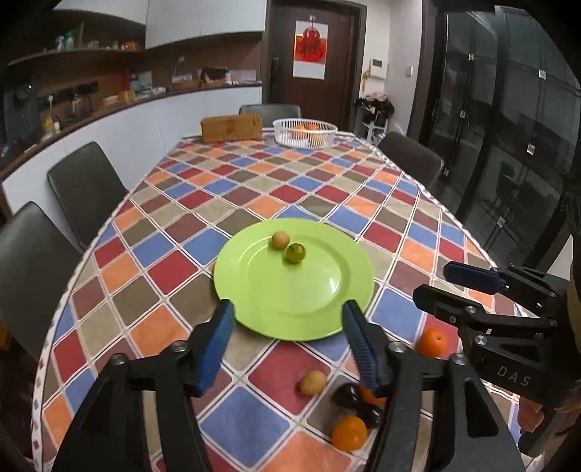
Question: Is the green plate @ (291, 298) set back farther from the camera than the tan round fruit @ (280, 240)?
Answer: no

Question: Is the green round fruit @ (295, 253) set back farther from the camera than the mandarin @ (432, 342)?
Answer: yes

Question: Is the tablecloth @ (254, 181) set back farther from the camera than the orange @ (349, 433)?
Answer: yes

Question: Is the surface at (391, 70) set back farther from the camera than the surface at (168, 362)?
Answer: yes

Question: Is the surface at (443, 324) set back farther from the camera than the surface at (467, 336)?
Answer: yes

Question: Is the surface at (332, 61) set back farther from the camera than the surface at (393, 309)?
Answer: yes

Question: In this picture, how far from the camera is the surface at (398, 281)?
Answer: about 315 millimeters

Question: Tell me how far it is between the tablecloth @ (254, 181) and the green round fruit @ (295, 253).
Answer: about 295 millimeters

